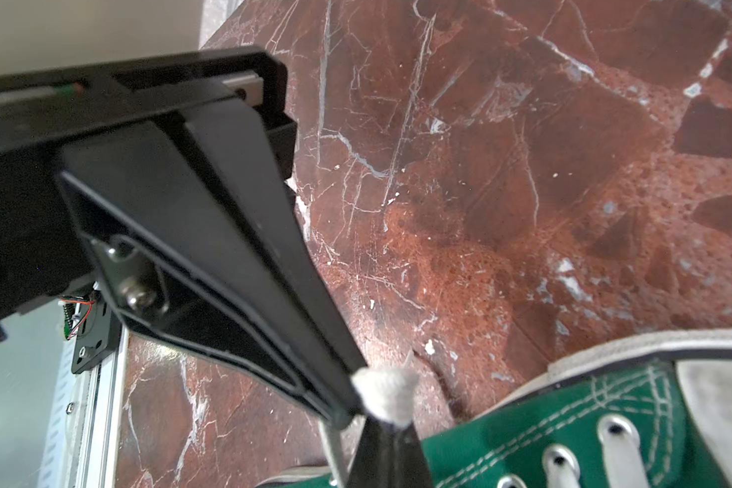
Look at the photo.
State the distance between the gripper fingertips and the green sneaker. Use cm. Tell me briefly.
8.6 cm in a straight line.
